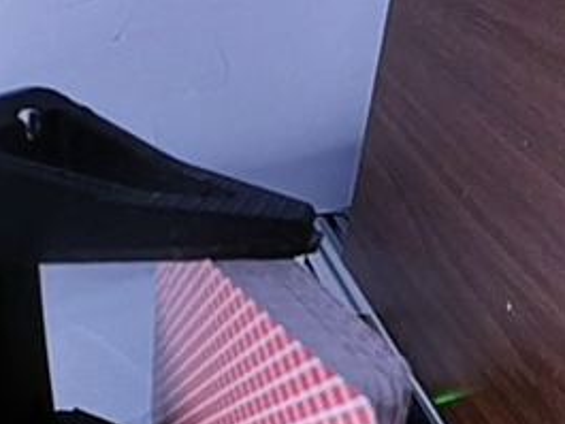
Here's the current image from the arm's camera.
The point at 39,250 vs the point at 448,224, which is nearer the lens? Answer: point at 39,250
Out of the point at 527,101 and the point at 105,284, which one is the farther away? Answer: point at 105,284
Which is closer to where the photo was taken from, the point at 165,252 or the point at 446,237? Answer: point at 165,252
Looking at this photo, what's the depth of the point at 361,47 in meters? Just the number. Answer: 0.538
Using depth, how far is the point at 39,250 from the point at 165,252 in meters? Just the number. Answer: 0.021
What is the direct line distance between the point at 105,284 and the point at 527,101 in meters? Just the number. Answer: 0.402
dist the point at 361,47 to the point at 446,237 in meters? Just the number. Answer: 0.194
